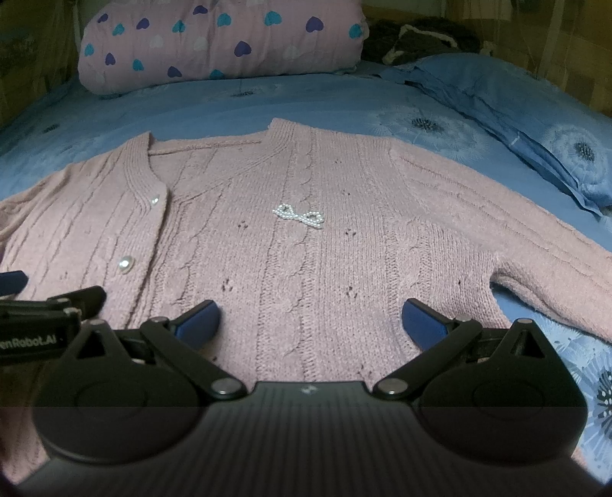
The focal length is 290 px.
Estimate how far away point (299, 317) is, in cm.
13.8
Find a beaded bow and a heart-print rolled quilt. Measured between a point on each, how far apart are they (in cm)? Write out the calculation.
Beaded bow: pixel (299, 216), depth ≈ 19.8 cm
Heart-print rolled quilt: pixel (222, 42), depth ≈ 54.9 cm
Gap in the image plane ≈ 50.4 cm
Depth gap = 54.9 − 19.8 = 35.1 cm
Total distance = √(gap in the image plane² + depth gap²) = √(50.4² + 35.1²) = 61.4 cm
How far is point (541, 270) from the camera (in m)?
0.149
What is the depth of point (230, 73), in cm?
62.0
